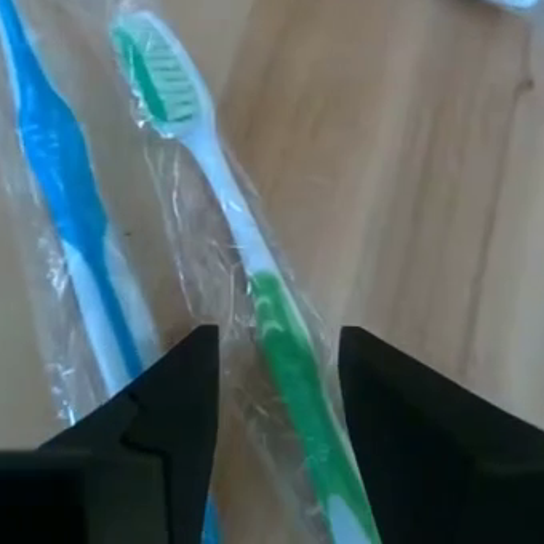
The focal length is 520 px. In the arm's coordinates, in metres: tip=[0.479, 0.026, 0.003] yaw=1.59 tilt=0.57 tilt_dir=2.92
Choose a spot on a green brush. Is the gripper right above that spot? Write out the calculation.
Green brush: at (290, 343)
Where the gripper would land: (268, 346)
Gap right in the picture ≈ 0.006 m
Gap up in the picture ≈ 0.001 m
Picture right, in the arm's axes = (cos(yaw), sin(yaw)) = (cos(1.59), sin(1.59)) = (-0.019, 1.000)
Picture up, in the arm's axes = (-sin(yaw), cos(yaw)) = (-1.000, -0.019)
Move = gap right × picture right + gap up × picture up = 0.006 × (-0.019, 1.000) + 0.001 × (-1.000, -0.019) = (-0.001, 0.006) m
Goal = tip + move = (0.479, 0.026) + (-0.001, 0.006) = (0.478, 0.032) m
Length of the move = √((-0.001)² + 0.006²) = 0.006 m
Lined up (within 0.02 m)? 0.006 < 0.02, so yes
